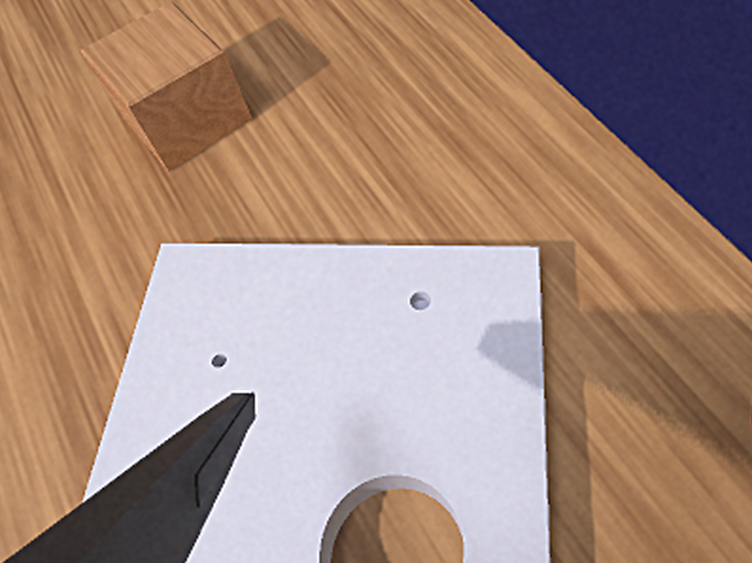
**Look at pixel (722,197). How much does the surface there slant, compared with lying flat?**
0 degrees

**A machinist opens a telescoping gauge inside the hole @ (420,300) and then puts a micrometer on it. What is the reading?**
0.7 centimetres

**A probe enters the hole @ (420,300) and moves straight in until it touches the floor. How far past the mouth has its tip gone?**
0.6 centimetres

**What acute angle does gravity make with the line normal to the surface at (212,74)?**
90 degrees

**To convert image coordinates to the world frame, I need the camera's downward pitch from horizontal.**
60 degrees

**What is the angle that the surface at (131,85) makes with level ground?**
1 degree

